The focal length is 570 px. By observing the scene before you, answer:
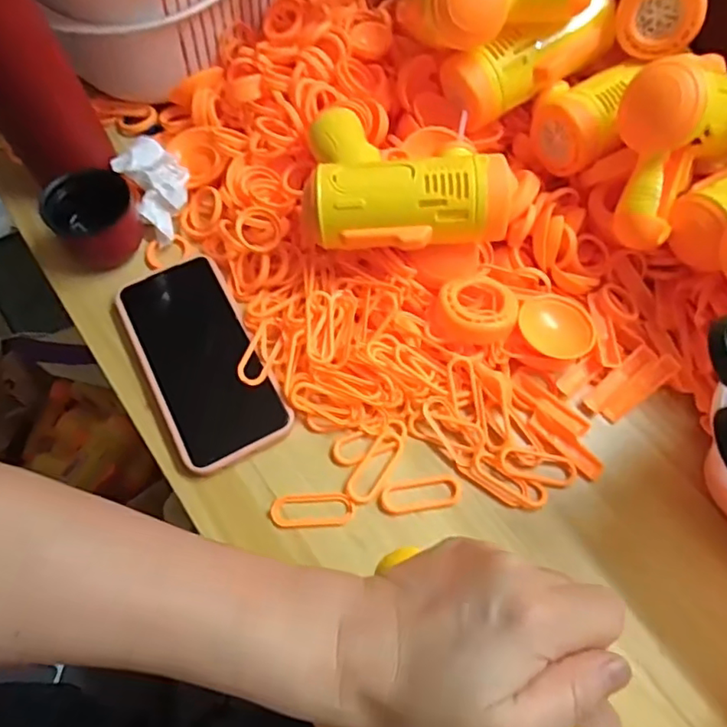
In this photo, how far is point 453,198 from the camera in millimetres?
372

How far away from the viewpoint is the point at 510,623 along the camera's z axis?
0.209 metres

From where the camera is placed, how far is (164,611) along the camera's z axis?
0.682ft

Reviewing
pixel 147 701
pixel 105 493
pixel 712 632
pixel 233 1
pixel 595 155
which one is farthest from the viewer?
pixel 105 493

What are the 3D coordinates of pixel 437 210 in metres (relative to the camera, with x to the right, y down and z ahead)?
(0.048, -0.101, 0.375)

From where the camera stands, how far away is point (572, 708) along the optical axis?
20.1 centimetres

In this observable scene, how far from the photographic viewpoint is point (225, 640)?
207 mm

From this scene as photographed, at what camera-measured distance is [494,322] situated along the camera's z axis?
394 mm

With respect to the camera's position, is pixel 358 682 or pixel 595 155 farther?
pixel 595 155

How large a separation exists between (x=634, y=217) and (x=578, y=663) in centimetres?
30.0

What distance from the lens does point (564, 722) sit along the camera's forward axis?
0.651 ft

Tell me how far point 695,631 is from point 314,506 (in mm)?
249

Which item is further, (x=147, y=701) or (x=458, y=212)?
(x=147, y=701)

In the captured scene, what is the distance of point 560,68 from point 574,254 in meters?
0.145

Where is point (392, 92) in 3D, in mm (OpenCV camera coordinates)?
(24, -223, 470)

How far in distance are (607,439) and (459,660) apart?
24.6cm

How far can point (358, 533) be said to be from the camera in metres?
0.372

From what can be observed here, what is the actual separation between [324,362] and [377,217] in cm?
10.4

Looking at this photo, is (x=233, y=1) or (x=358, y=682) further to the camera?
(x=233, y=1)

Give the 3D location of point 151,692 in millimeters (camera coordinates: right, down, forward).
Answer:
(-221, 343, 595)

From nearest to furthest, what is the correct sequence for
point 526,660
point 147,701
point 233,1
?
point 526,660 → point 233,1 → point 147,701

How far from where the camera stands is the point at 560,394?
413 mm

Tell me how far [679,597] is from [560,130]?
33.8 centimetres
